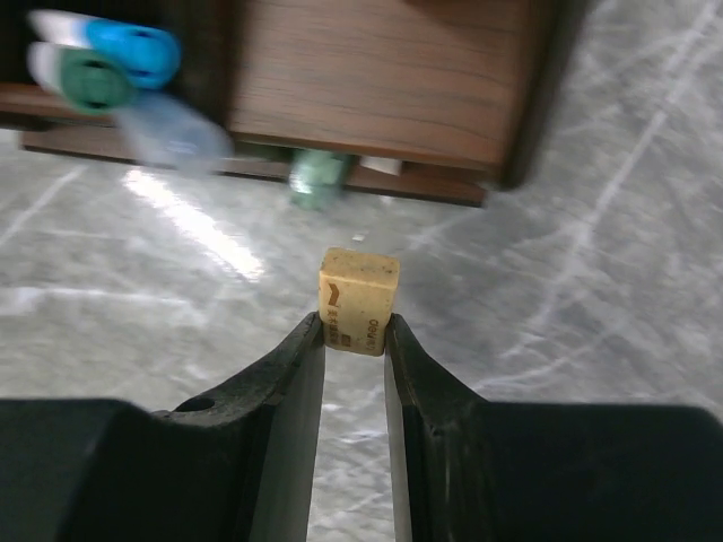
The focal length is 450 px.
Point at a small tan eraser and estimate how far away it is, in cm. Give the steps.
Location: (357, 281)
Edges: (320, 296), (391, 308)
Apparent span = sqrt((391 - 320)^2 + (308 - 296)^2) = 72 px
True span ≈ 2.1 cm
Depth = focal length * true span / apparent span = 450 * 2.1 / 72 = 13.1 cm
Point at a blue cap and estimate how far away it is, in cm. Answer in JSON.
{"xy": [149, 53], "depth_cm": 9.2}
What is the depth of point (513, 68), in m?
0.105
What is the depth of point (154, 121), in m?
0.091
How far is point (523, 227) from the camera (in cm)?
20.0
